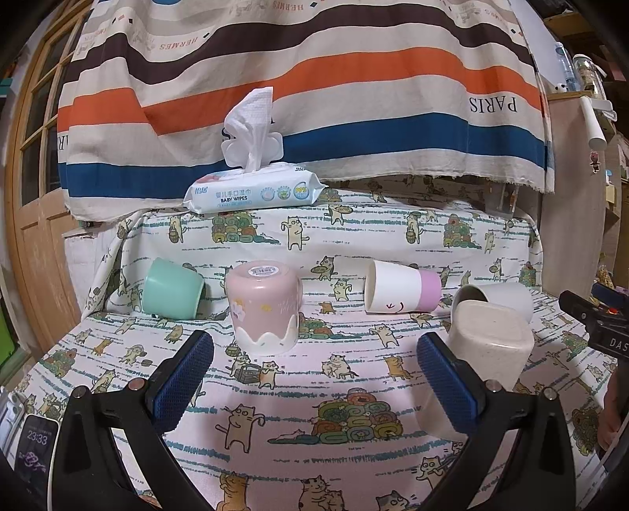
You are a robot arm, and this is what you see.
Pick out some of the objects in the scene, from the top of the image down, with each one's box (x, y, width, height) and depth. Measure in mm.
baby wipes pack: [184, 162, 142, 52], 342 mm
green cup: [142, 258, 62, 62], 313 mm
white cup: [364, 260, 77, 53], 318 mm
pink cup: [225, 261, 78, 95], 242 mm
white cup: [451, 282, 82, 41], 230 mm
white cup: [416, 300, 118, 141], 114 mm

